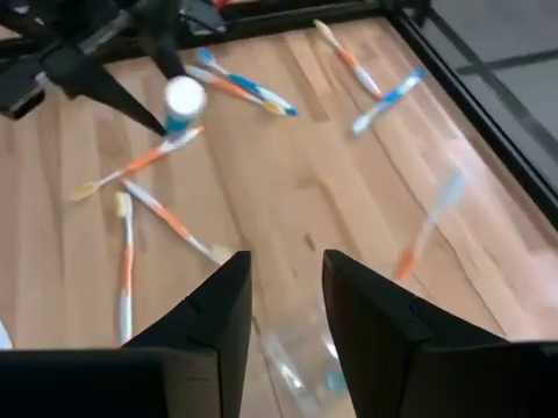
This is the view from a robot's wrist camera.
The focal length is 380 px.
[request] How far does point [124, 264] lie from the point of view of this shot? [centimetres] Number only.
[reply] 39
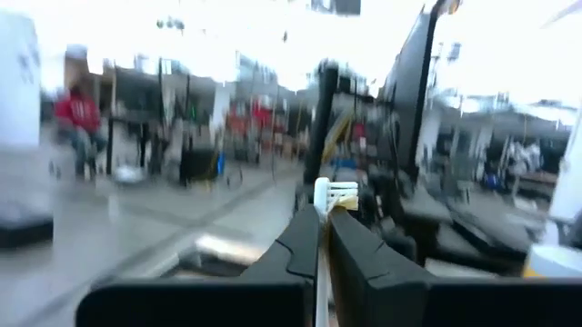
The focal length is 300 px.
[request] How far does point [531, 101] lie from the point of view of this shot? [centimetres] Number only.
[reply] 400
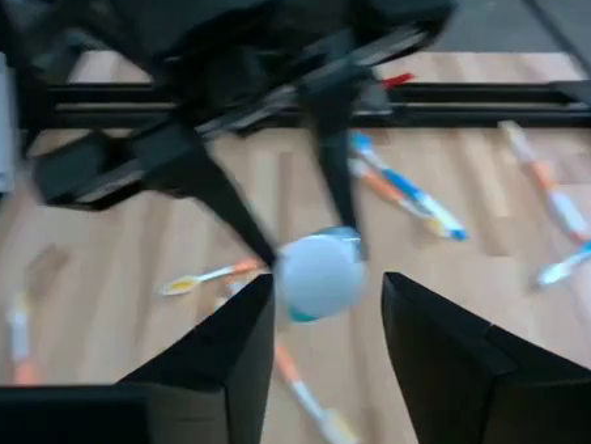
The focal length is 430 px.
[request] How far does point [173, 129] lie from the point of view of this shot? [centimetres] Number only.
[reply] 17
